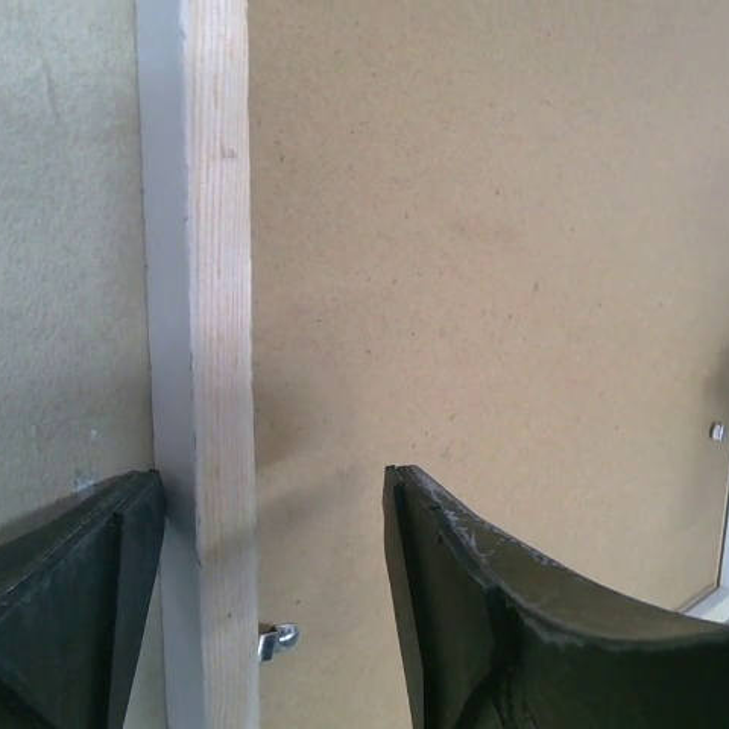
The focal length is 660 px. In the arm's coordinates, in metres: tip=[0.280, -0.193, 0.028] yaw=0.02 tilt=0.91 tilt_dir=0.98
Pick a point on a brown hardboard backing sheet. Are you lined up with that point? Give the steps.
Brown hardboard backing sheet: at (509, 148)
Spot straight below the gripper: (253, 472)
Gap right in the picture ~ 0.099 m
Gap up in the picture ~ 0.088 m
Picture right, in the arm's axes = (cos(yaw), sin(yaw)) = (cos(0.02), sin(0.02)) = (1.000, 0.020)
Picture up, in the arm's axes = (-sin(yaw), cos(yaw)) = (-0.020, 1.000)
Move = gap right * picture right + gap up * picture up = 0.099 * (1.000, 0.020) + 0.088 * (-0.020, 1.000) = (0.097, 0.090) m
New position = tip + move = (0.280, -0.193) + (0.097, 0.090) = (0.377, -0.103) m
Distance to move = sqrt(0.097**2 + 0.090**2) = 0.132 m
Lined up (within 0.02 m)? 0.132 >= 0.02, so no
